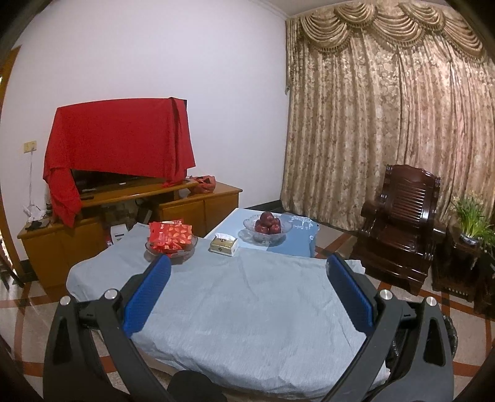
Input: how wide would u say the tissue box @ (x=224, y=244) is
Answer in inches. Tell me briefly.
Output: The true width of the tissue box @ (x=224, y=244) is 5.0in.
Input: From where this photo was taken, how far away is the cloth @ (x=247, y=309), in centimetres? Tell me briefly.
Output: The cloth @ (x=247, y=309) appears at a camera distance of 56.3cm.
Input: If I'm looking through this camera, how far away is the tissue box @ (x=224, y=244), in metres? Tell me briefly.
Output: The tissue box @ (x=224, y=244) has a depth from the camera of 0.878m.
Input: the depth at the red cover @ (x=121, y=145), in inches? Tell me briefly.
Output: The distance from the camera to the red cover @ (x=121, y=145) is 43.9in.
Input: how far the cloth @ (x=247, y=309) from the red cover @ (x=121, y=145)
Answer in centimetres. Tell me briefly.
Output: Straight-line distance, the cloth @ (x=247, y=309) to the red cover @ (x=121, y=145): 133.5cm.
